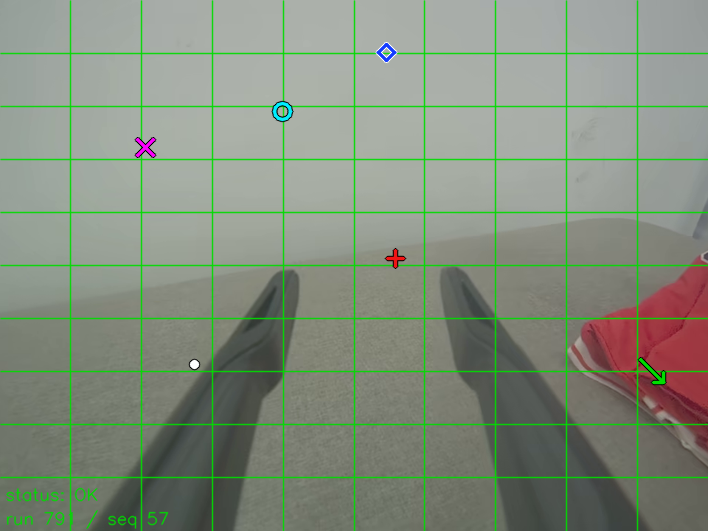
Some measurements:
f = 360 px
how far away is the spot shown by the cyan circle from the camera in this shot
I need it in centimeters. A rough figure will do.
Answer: Approximately 53 centimeters
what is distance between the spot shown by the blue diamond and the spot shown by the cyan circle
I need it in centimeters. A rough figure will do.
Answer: Approximately 18 centimeters
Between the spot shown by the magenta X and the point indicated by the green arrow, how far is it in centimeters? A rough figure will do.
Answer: Approximately 62 centimeters
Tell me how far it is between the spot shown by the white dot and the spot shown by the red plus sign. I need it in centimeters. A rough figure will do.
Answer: Approximately 26 centimeters
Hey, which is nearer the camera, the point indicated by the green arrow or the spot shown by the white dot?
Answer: The point indicated by the green arrow
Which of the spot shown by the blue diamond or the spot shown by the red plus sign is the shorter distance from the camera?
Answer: The spot shown by the red plus sign
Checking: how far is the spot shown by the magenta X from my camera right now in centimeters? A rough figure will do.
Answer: Approximately 51 centimeters
